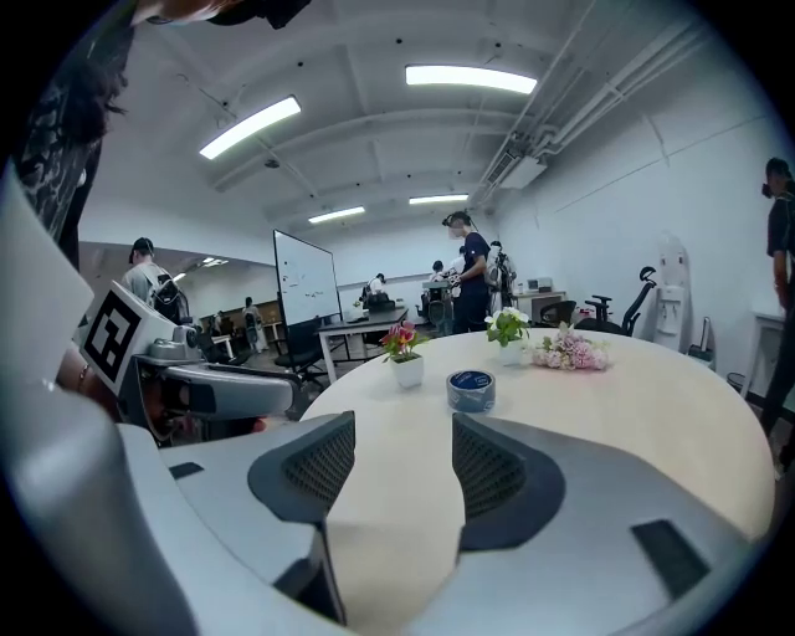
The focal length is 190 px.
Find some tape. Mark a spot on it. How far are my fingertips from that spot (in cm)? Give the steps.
Where the fingertips would meet: pixel (388, 410), depth ≈ 10.7 cm
Tape: pixel (471, 391), depth ≈ 30.0 cm
Ahead = object depth - fingertip depth = 30.0 - 10.7 = 19.3 cm
Right of the fingertips ≈ 12.8 cm
Down from the fingertips ≈ 6.7 cm
Total distance = √(ahead² + right² + down²) = √(19.3² + 12.8² + 6.7²) = 24.1 cm
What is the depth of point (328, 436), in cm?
7.0
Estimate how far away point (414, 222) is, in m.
4.73
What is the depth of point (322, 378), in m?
2.42
